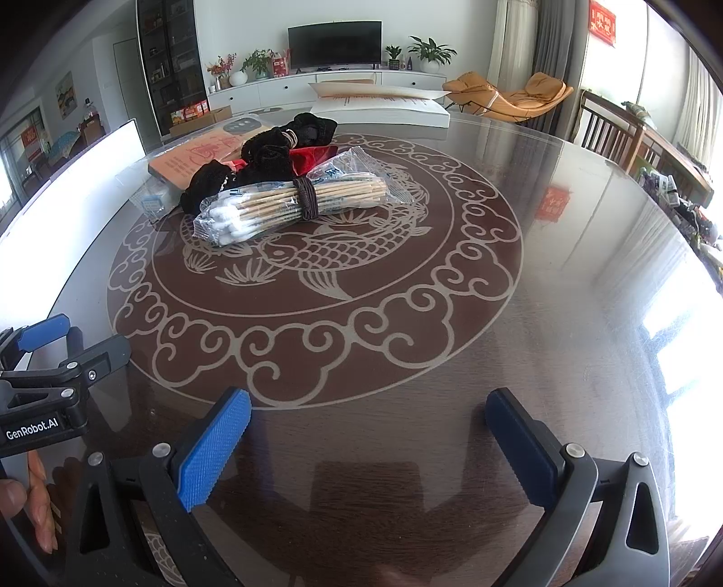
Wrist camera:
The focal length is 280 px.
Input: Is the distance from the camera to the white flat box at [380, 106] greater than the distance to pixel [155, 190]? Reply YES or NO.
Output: YES.
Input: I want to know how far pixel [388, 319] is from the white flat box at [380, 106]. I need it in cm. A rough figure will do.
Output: 35 centimetres.
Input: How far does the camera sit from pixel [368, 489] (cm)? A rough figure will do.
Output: 9 centimetres.
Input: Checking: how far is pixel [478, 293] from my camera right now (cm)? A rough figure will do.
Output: 15 centimetres.
